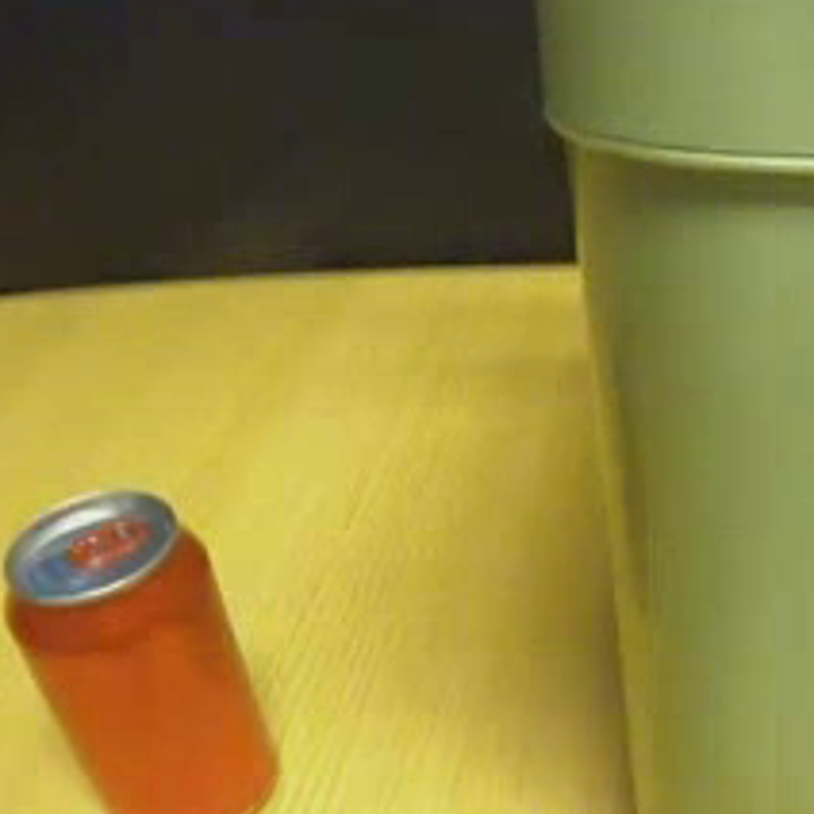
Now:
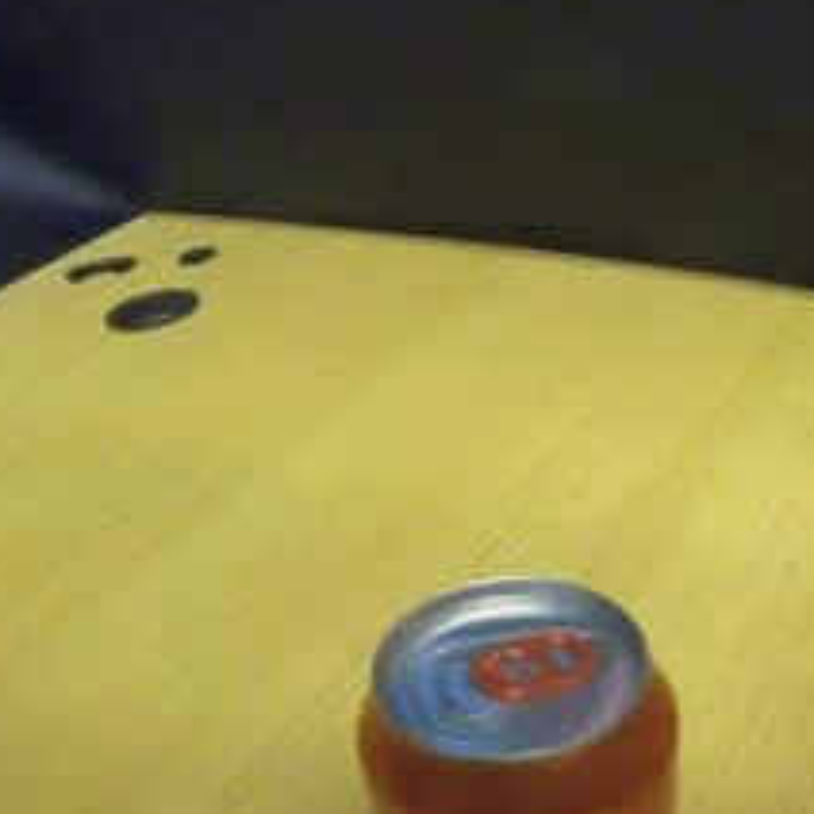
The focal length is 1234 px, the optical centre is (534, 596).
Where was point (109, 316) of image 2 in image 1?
out of view
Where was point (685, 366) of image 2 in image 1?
[230, 356]
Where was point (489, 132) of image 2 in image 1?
[38, 195]
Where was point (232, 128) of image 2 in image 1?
out of view
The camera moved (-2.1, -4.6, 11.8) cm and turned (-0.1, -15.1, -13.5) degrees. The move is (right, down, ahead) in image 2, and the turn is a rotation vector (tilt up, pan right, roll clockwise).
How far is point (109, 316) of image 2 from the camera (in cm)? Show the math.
Match in image 1: out of view, so can't triangulate
Depth by eye ≈ 65.2 cm
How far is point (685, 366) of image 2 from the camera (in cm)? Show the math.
Match in image 1: (230, 356)
Lens distortion: too large to triangulate
Depth by eye ≈ 53.9 cm
